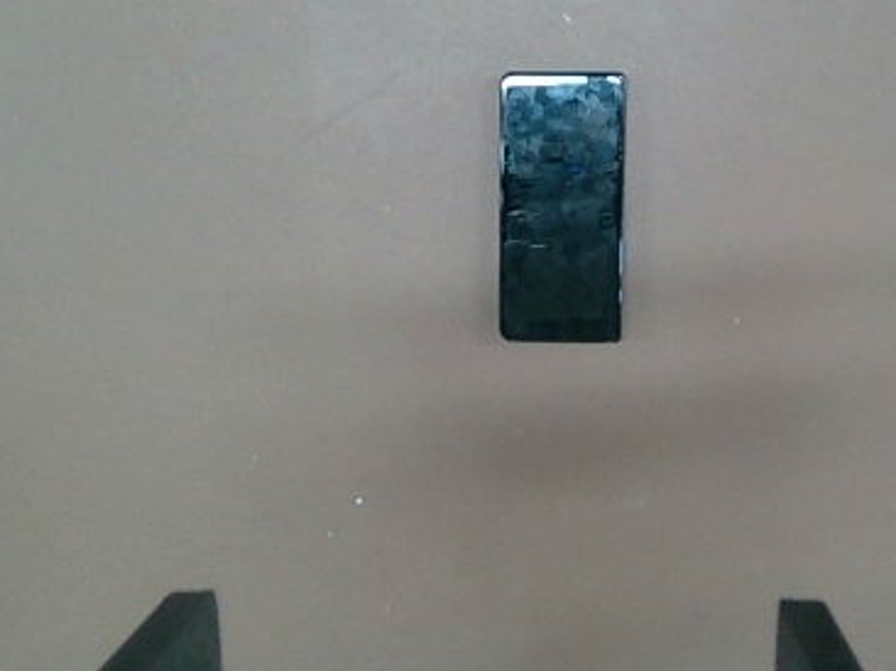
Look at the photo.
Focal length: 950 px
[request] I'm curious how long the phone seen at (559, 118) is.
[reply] About 0.155 m.
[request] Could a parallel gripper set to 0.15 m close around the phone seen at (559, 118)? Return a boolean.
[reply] True
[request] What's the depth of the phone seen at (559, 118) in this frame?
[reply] About 0.542 m.
